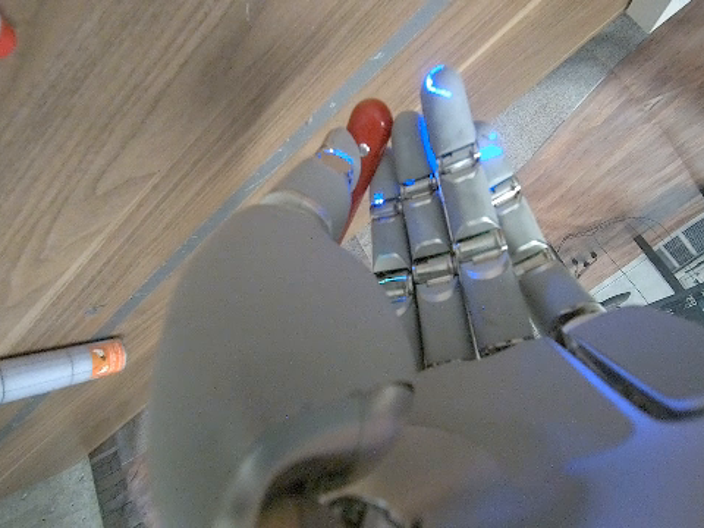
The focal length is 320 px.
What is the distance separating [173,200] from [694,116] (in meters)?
0.634

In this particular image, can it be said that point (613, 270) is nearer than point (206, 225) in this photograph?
No

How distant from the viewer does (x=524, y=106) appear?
1.613 feet

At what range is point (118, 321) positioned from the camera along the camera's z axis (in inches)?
14.60

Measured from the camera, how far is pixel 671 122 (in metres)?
0.436

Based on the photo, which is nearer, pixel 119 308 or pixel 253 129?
pixel 253 129

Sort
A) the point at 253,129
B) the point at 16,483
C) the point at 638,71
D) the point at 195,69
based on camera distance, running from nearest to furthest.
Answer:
1. the point at 195,69
2. the point at 253,129
3. the point at 638,71
4. the point at 16,483

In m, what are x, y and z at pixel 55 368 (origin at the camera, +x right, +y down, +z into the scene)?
(-0.295, 0.097, 0.328)

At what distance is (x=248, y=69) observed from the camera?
0.719 feet

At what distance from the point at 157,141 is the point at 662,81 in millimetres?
609

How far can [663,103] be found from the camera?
439mm

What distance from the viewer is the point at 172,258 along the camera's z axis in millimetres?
334

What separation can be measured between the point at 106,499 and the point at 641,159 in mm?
1134

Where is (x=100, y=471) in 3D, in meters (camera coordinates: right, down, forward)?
(-0.547, 0.417, 0.704)

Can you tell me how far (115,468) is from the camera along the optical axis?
0.693 m

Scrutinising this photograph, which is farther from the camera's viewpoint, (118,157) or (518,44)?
(518,44)

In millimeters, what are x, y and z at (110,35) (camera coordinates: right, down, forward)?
(-118, -102, 168)

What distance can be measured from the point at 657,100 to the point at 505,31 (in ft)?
0.931

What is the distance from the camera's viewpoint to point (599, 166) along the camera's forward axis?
46.7 cm

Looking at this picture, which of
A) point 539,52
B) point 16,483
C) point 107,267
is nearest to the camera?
point 107,267

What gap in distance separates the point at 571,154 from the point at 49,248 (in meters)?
0.609

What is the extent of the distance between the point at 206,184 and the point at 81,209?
3.32 inches

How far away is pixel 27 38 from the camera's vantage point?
0.502ft
